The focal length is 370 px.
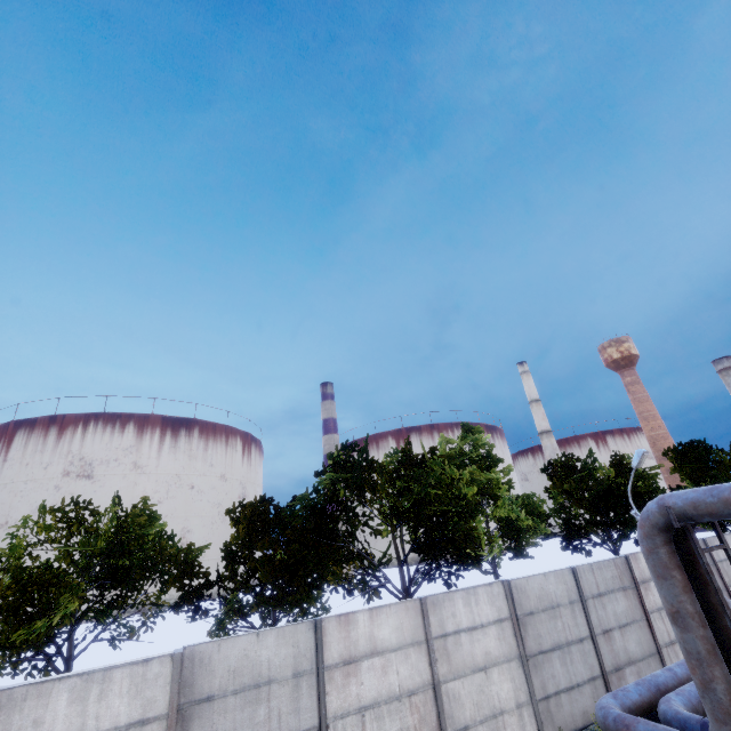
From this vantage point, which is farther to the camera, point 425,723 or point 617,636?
point 617,636

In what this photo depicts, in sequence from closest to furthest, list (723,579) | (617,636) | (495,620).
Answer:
(495,620) → (617,636) → (723,579)

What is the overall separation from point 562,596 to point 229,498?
231 ft

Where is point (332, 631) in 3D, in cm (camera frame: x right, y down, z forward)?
(-76, 619, 852)

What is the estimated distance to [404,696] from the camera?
8531mm

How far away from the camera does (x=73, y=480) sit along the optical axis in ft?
189

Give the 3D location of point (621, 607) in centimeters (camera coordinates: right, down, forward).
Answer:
(856, 807, 1220)

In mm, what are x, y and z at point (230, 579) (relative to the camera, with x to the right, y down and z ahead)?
(-5048, 7988, 13633)

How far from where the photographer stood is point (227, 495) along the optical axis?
70875 mm

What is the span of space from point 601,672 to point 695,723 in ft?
13.7

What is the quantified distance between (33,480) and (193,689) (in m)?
70.1

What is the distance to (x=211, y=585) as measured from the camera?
11203 millimetres

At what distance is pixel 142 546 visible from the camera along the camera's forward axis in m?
13.5

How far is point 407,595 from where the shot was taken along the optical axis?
1307cm

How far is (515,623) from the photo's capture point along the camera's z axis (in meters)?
10.4

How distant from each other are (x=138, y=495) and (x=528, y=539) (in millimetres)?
62452

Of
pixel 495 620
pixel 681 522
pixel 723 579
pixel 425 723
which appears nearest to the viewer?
pixel 681 522

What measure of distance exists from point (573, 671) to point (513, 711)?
248 cm

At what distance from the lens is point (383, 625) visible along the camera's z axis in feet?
29.6

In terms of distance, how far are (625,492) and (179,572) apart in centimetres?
2224

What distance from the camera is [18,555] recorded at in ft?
39.4

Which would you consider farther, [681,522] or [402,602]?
[402,602]

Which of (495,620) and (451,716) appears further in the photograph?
(495,620)
